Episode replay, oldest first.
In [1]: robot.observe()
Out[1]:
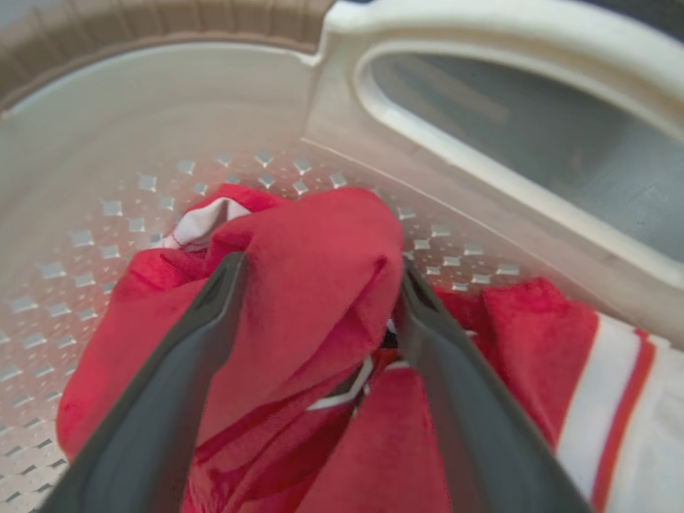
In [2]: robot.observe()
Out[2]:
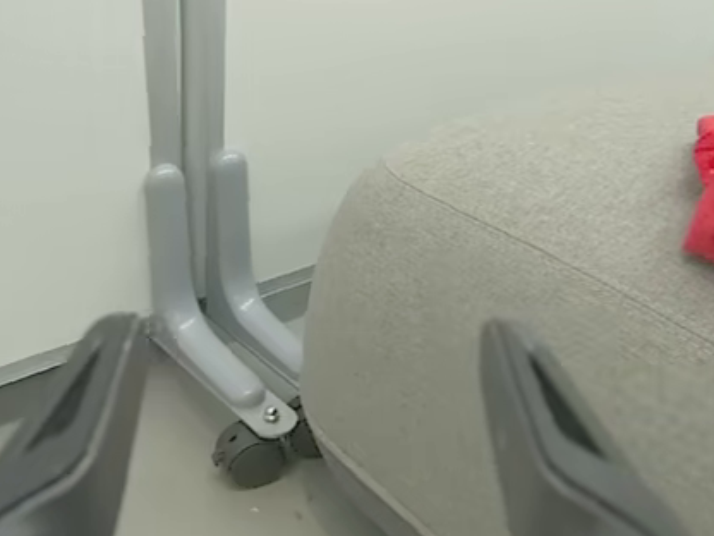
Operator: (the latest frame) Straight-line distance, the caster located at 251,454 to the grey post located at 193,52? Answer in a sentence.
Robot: The Euclidean distance from the caster located at 251,454 to the grey post located at 193,52 measures 14.1 inches.
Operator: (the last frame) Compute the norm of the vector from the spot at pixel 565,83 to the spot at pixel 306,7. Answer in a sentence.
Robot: As the crow flies, the spot at pixel 565,83 to the spot at pixel 306,7 is 18.2 inches.
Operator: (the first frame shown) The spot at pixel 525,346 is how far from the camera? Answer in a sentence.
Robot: The distance from the camera to the spot at pixel 525,346 is 4.4 inches.
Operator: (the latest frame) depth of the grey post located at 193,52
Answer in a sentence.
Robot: Measured from the camera, the grey post located at 193,52 is 29.0 inches away.
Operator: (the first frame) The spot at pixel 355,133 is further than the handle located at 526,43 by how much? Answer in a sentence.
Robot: The spot at pixel 355,133 is farther from the camera than the handle located at 526,43 by 1.2 inches.
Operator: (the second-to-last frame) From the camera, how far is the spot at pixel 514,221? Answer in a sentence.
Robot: The image puts the spot at pixel 514,221 at a depth of 3.9 inches.
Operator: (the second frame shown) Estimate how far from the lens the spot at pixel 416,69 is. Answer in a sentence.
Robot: From where the picture was taken, the spot at pixel 416,69 is about 36.7 inches away.
